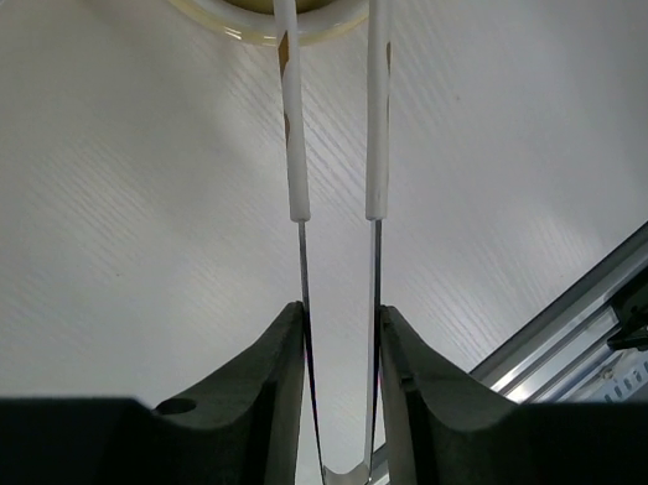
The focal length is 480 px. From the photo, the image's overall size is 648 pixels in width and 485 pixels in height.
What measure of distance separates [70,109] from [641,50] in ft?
1.01

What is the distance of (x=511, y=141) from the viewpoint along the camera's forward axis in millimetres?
274

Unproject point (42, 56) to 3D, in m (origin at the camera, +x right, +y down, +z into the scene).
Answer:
(-0.112, -0.075, 0.200)

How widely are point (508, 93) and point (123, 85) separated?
0.639 ft

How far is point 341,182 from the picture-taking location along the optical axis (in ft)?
0.84

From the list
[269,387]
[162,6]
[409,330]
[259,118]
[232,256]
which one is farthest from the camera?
[232,256]

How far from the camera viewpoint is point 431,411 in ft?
0.21

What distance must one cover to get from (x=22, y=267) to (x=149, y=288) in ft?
0.18

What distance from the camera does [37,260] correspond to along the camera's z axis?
0.23 metres

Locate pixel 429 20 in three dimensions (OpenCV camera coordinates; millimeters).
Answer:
(52, -109, 235)

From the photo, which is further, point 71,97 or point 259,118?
point 259,118

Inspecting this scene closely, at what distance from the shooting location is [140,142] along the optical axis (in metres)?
0.22

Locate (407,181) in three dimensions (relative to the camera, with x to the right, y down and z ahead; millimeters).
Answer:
(46, -34, 266)

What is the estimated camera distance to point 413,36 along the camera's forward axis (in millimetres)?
236

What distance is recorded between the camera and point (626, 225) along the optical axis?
1.075 ft

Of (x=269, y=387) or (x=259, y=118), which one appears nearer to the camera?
(x=269, y=387)

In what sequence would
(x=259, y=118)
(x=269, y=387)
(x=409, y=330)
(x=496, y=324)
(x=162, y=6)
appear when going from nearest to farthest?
1. (x=269, y=387)
2. (x=409, y=330)
3. (x=162, y=6)
4. (x=259, y=118)
5. (x=496, y=324)

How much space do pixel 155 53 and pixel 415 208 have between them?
0.15m

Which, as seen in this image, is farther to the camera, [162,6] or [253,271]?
[253,271]

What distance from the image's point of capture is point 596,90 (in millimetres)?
277

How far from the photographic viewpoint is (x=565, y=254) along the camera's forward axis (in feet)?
1.05

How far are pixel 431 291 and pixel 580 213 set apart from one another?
114 mm

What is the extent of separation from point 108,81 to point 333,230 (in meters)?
0.13
